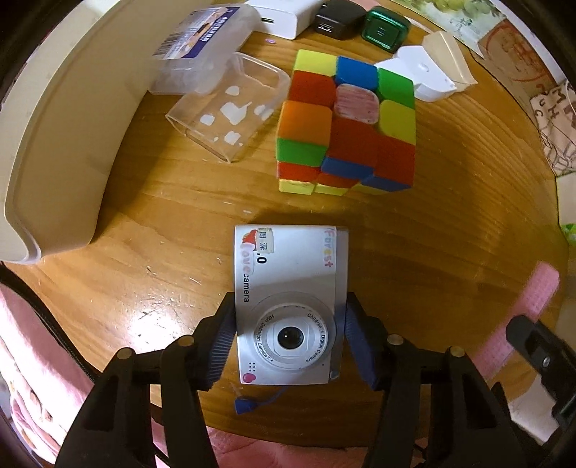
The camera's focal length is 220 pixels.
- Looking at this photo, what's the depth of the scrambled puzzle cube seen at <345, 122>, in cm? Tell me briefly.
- Around 6.4 cm.
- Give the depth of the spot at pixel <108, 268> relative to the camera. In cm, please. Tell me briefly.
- It's roughly 11.7 cm from the lens.
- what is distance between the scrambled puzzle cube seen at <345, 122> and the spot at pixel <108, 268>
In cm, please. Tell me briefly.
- I get 16.5 cm.
